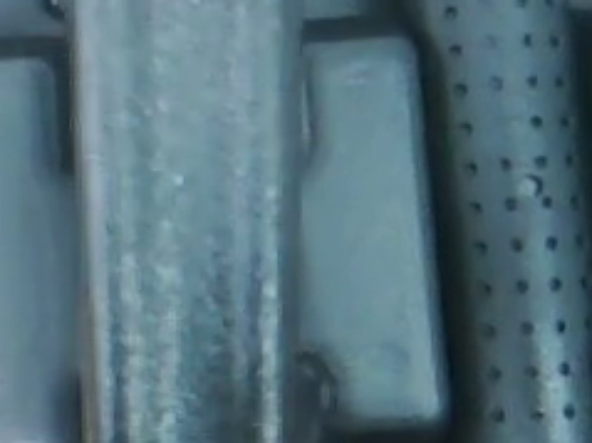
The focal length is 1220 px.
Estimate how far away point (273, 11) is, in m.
0.101
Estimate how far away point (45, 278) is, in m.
0.149
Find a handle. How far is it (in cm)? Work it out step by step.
Location: (184, 167)
Endpoints: (87, 289), (291, 289)
Size in the image = 291 - 87 = 204 px
Actual size ~ 1.7 cm
Depth = focal length * actual size / size in the image = 1220 * 1.7 / 204 = 10.2 cm
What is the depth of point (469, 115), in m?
0.155
